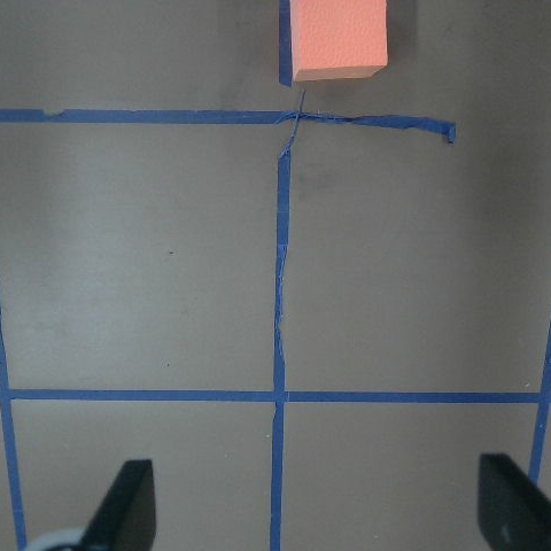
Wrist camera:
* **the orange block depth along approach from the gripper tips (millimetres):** 212
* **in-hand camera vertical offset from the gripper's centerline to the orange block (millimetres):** 193 up
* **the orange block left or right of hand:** right
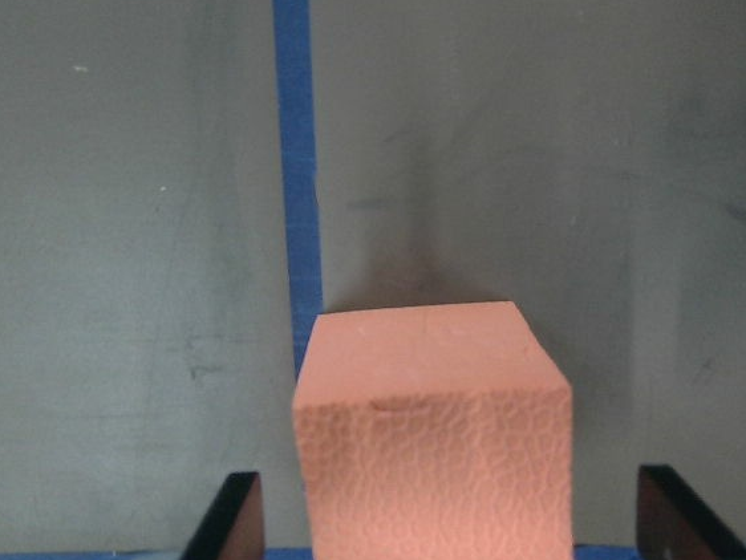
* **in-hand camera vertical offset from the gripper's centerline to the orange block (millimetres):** 29 up
